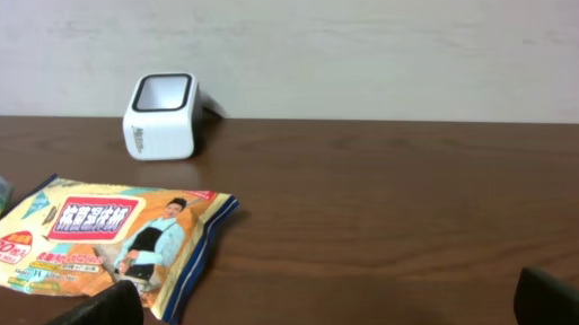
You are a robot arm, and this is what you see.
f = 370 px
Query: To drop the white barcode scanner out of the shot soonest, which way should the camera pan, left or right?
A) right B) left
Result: A)
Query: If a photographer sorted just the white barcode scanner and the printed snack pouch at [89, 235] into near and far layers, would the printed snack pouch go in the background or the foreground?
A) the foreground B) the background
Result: A)
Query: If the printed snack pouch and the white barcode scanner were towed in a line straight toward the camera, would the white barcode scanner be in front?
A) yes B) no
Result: B)
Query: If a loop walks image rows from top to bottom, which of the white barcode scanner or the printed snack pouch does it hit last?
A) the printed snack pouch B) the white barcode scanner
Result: A)
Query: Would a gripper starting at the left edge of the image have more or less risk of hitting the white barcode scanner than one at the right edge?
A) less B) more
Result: B)
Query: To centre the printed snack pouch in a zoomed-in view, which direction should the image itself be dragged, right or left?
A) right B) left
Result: A)
